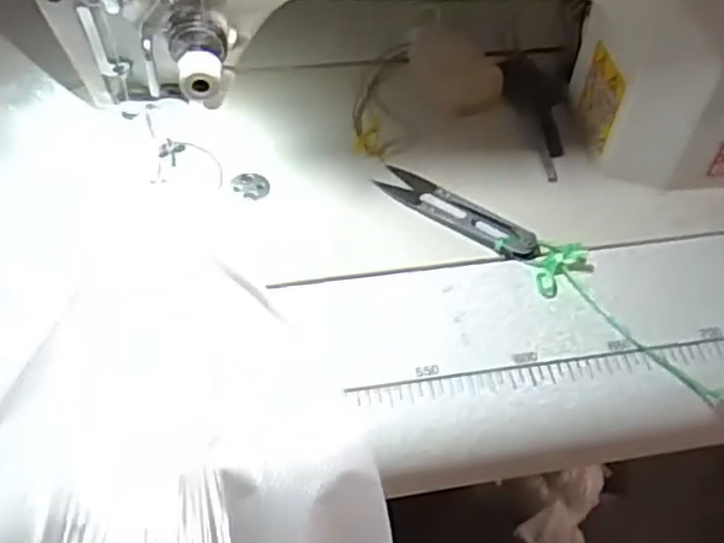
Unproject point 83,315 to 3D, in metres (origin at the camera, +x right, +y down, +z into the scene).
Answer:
(-0.127, 0.020, 0.356)

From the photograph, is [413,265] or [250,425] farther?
[413,265]

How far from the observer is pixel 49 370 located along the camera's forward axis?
338 millimetres

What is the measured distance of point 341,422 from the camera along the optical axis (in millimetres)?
350

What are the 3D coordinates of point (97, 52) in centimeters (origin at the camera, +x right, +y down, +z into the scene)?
(-11.6, -9.7, 34.5)

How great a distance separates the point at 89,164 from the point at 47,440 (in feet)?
0.52

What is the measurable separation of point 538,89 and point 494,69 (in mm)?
36

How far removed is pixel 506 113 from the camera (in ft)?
1.57

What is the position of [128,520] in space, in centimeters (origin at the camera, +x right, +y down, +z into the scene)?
(-9.4, 10.0, 31.2)

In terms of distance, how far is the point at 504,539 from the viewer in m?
0.51

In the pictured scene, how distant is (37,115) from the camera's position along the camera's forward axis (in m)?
0.41

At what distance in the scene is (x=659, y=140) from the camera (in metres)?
0.42

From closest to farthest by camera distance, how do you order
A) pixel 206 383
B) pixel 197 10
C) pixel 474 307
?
pixel 197 10 < pixel 206 383 < pixel 474 307

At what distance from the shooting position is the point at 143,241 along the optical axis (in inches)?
15.51

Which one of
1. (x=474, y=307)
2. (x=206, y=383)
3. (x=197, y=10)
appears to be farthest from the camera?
(x=474, y=307)

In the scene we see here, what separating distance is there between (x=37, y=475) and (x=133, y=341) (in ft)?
0.23

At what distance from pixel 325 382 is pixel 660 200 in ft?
0.73

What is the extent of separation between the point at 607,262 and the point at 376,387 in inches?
5.81

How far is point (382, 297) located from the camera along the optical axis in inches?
15.46

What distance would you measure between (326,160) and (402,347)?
136mm

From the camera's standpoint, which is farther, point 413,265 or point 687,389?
point 413,265

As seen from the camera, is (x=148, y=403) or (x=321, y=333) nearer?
(x=148, y=403)

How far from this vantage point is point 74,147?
0.41 meters
